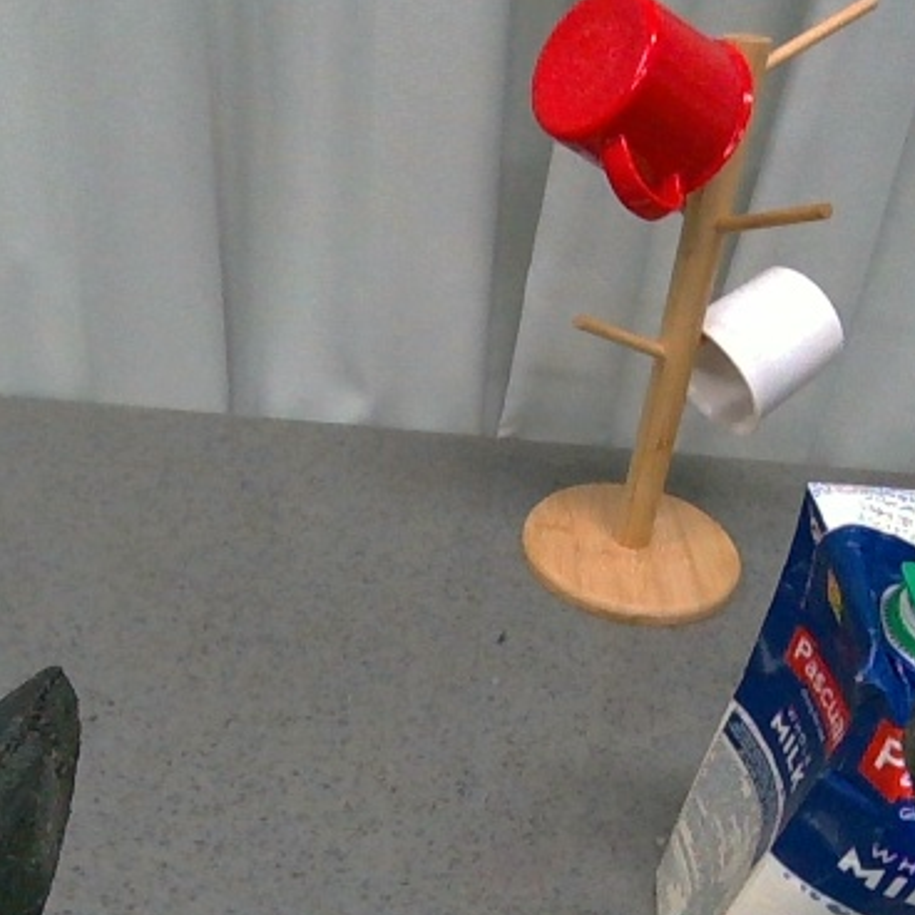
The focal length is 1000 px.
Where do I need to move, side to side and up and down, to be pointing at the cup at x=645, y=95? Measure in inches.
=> 3.6 right, then 0.7 up
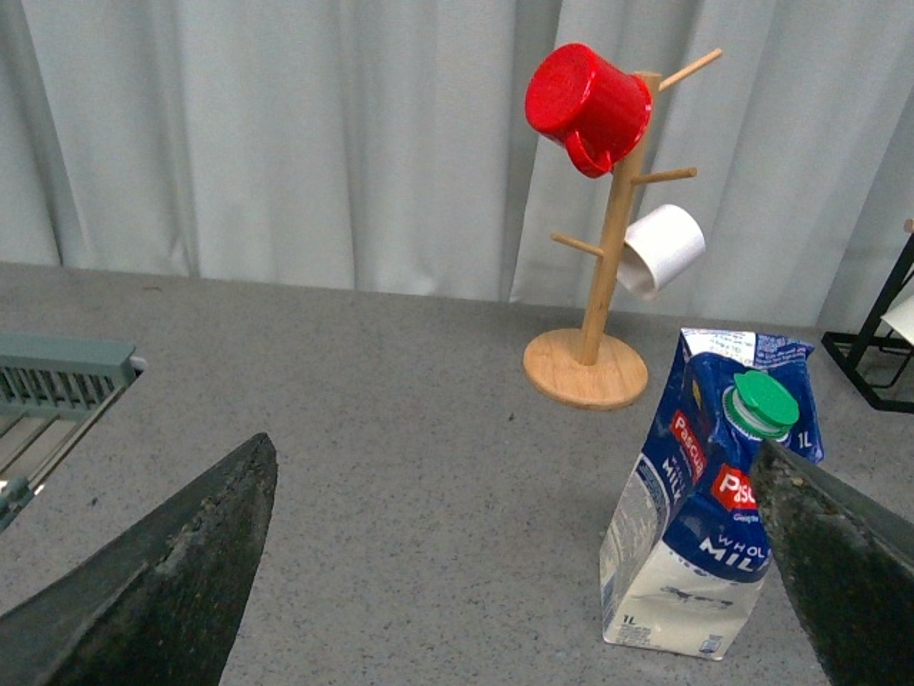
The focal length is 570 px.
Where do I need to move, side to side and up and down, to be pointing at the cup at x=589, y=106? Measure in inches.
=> 3.3 right, then 0.7 up
